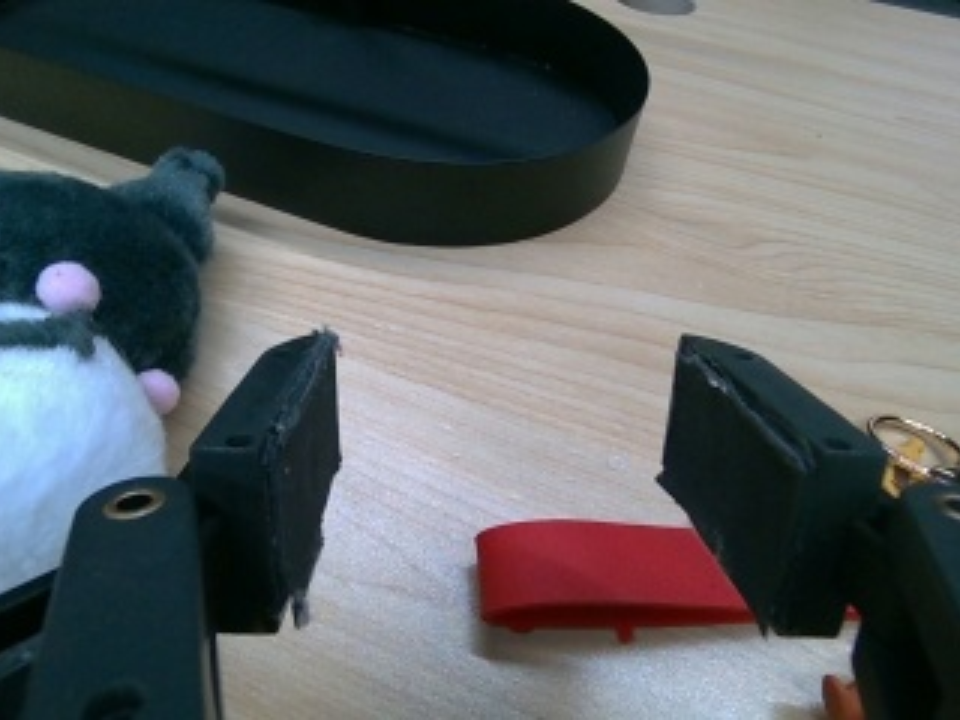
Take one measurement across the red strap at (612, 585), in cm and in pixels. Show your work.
Actual size ≈ 2.0 cm
Edge pixels: (610, 627), (617, 522)
Apparent size = sqrt((617 - 610)^2 + (627 - 522)^2) = 105 px
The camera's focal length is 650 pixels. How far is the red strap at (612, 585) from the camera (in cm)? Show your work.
Distance = focal length * actual size / apparent size = 650 * 2.0 / 105 = 12.4 cm
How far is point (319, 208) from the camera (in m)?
0.203
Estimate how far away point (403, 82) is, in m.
0.274
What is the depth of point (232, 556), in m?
0.069
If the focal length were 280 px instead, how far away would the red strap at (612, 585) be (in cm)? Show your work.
Distance = focal length * actual size / apparent size = 280 * 2.0 / 105 = 5.3 cm
